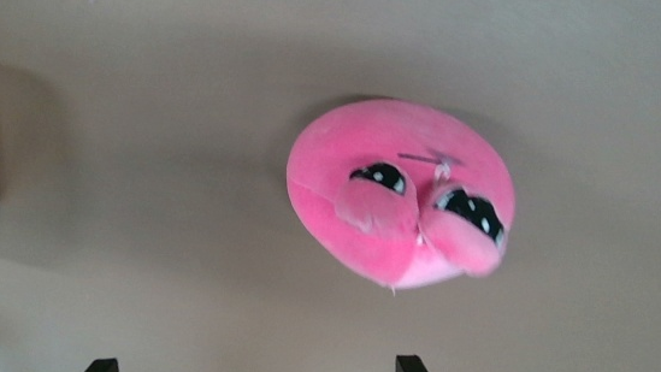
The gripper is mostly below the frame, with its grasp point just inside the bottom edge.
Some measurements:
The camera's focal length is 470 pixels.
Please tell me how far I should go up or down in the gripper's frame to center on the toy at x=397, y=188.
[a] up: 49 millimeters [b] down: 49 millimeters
a
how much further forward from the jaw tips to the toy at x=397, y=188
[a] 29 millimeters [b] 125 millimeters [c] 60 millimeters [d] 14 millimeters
b
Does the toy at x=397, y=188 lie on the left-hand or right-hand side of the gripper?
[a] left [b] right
b
